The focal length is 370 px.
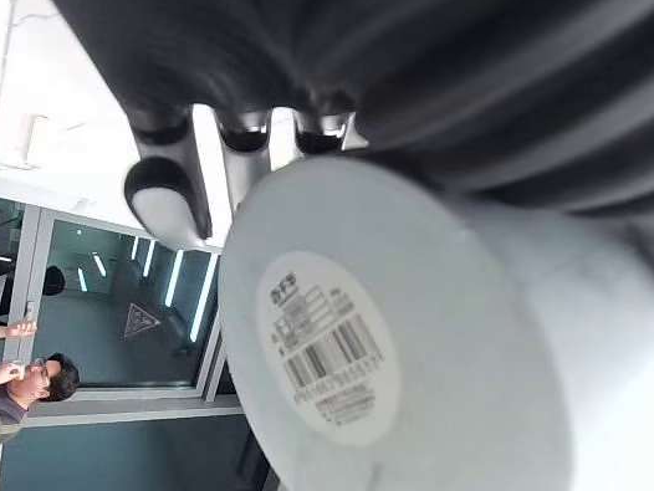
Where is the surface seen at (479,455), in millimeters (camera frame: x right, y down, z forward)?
(27, 38, 67)

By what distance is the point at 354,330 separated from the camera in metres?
0.080

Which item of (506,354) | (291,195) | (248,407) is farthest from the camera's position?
(248,407)

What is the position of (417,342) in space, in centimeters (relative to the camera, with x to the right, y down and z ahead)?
(1.7, 1.8, 7.1)

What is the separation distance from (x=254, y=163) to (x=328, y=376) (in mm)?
66

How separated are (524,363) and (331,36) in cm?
6.1

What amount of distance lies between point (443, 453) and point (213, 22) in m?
0.088

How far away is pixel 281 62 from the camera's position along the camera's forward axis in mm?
72

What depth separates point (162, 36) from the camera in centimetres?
7.0

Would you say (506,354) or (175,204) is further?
(175,204)

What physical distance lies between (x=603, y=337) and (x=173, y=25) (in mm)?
90

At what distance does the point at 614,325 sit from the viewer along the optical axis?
0.210 feet

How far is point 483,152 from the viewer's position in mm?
62

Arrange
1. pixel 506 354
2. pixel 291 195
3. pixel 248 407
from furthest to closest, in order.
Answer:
pixel 248 407
pixel 291 195
pixel 506 354

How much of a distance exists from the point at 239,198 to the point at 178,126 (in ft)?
0.106

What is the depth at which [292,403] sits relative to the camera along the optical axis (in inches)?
3.90

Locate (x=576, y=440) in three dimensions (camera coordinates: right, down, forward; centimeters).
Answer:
(3.7, 2.9, 5.7)

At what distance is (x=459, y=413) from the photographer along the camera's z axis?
68 mm

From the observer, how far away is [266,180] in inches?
3.59

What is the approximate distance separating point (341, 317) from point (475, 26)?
2.21 inches

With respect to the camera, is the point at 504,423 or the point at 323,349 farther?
the point at 323,349

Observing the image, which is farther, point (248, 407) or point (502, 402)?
point (248, 407)

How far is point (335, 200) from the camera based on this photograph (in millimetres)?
78
